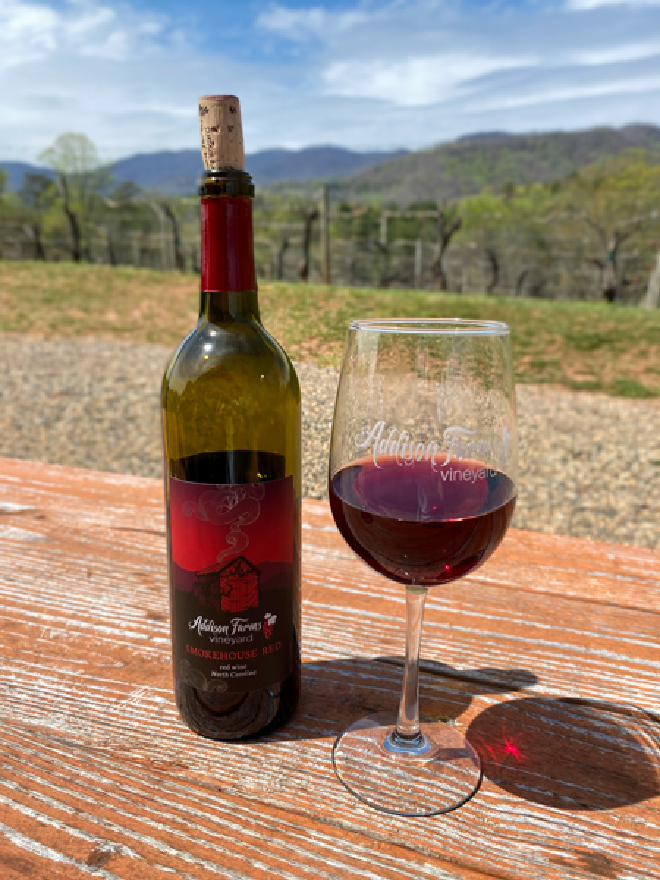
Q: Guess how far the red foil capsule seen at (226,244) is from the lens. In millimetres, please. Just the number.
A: 487
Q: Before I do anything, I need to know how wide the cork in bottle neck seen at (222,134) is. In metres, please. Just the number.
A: 0.020
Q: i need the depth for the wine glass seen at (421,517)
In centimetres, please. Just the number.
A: 46.6
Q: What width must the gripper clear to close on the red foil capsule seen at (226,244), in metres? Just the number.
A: 0.026
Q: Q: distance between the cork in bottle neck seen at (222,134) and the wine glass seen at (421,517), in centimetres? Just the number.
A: 20.8
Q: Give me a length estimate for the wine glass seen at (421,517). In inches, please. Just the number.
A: 9.4
